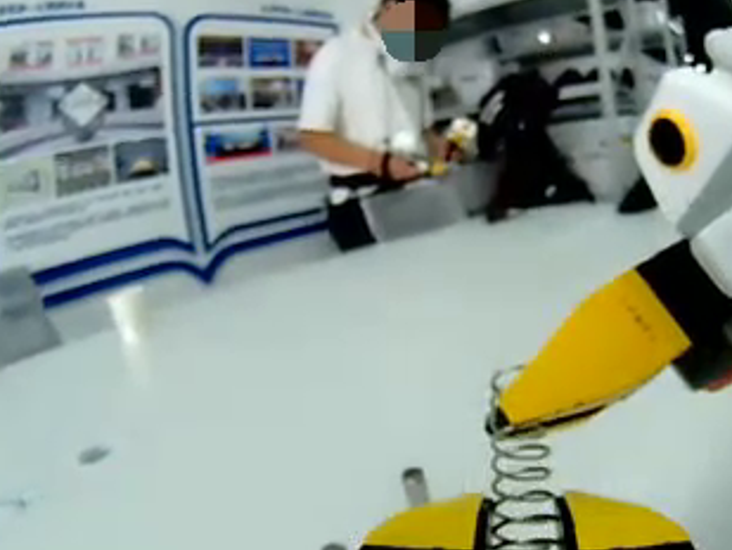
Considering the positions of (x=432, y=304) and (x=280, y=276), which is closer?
(x=432, y=304)

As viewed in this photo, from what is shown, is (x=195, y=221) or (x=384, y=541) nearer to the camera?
(x=384, y=541)

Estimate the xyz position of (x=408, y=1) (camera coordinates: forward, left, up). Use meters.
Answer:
(1.424, -0.089, 0.859)

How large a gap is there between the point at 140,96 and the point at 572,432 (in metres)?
2.244

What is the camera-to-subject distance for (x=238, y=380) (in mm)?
564

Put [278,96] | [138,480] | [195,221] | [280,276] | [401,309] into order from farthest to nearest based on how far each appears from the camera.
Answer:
[278,96], [195,221], [280,276], [401,309], [138,480]

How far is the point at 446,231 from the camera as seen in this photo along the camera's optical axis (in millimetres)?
1519

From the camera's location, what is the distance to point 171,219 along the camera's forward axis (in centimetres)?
218.3

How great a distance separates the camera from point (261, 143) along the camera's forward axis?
2.471 meters

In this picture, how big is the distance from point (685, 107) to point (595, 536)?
0.541 ft

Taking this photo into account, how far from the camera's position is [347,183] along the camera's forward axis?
1.633 m

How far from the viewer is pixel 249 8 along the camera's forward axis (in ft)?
7.578

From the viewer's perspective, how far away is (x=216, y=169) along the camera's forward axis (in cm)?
231.3

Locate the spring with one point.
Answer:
(517, 465)

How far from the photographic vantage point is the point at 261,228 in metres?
2.511

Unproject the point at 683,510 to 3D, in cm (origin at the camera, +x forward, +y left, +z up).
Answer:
(20.9, -16.1, -13.2)

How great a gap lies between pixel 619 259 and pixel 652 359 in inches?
30.37

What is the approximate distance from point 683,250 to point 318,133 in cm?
147.8
